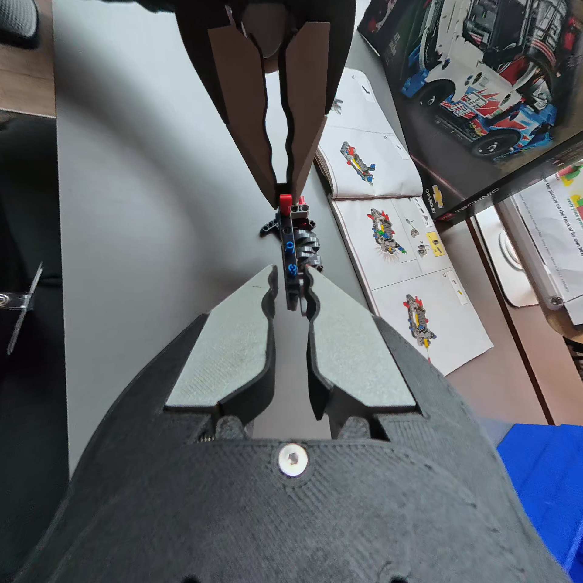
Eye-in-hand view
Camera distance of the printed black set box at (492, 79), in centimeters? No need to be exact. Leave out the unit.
33
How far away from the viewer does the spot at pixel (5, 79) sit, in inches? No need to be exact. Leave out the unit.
32
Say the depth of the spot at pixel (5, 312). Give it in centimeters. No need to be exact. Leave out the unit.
19
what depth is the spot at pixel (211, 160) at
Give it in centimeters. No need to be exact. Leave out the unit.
27
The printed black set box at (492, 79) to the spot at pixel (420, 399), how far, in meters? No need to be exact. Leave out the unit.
0.47
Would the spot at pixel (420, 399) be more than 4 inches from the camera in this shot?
no
